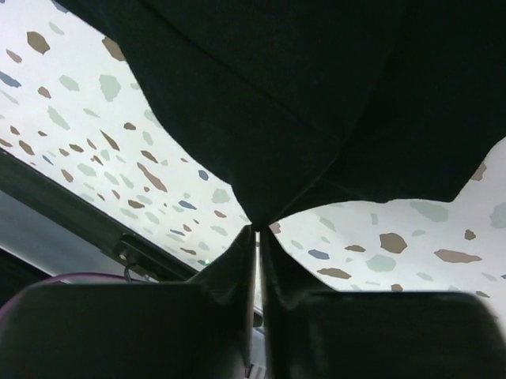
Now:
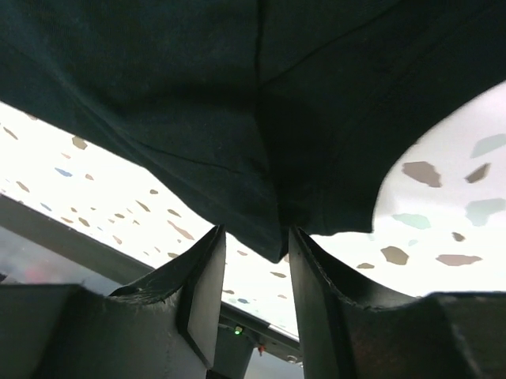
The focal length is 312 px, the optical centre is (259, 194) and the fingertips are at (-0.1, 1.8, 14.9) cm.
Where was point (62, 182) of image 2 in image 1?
[4, 93]
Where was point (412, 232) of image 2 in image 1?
[423, 222]
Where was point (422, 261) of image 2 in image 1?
[418, 253]
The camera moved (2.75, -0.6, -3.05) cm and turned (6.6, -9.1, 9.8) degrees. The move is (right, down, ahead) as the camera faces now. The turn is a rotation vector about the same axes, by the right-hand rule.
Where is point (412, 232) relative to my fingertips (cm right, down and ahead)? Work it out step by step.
In image 1: (423, 222)
Lens distortion: small
Corrected for the turn = (423, 222) rotated by (-6.6, 9.1, -9.8) degrees = (501, 227)
Parallax in x = 501 - 412 = 89 px
Pixels from centre = 501 - 259 = 242 px
Depth = (focal length · move right - pixels from centre · move ahead) / parallax = (312 · 2.75 - 242 · (-3.05)) / 89 = (858 - (-738.1)) / 89 = 1596.1 / 89 = 17.9 cm
Right of the camera = (x - centre x) · depth / focal length = (412 - 259) · 17.9 / 312 = 8.8 cm
Down from the camera = (y - centre y) · depth / focal length = (232 - 194) · 17.9 / 312 = 2.2 cm
From the fingertips = (right, down, depth) - fingertips = (8.8, 2.2, 17.9) - (-0.1, 1.8, 14.9) = (8.9, 0.4, 3.0) cm
Between the fingers? no
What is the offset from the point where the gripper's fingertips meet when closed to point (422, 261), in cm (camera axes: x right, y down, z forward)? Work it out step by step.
In image 1: (418, 253)
Lens distortion: small
Corrected for the turn = (418, 253) rotated by (-6.6, 9.1, -9.8) degrees = (504, 263)
Parallax in x = 504 - 422 = 82 px
Pixels from centre = 504 - 259 = 245 px
Depth = (focal length · move right - pixels from centre · move ahead) / parallax = (312 · 2.75 - 245 · (-3.05)) / 82 = (858 - (-747.25)) / 82 = 1605.25 / 82 = 19.6 cm
Right of the camera ≈ 10.4 cm
Down from the camera ≈ 4.3 cm
From the fingertips = (right, down, depth) - fingertips = (10.4, 4.3, 19.6) - (-0.1, 1.8, 14.9) = (10.5, 2.5, 4.7) cm
Between the fingers? no
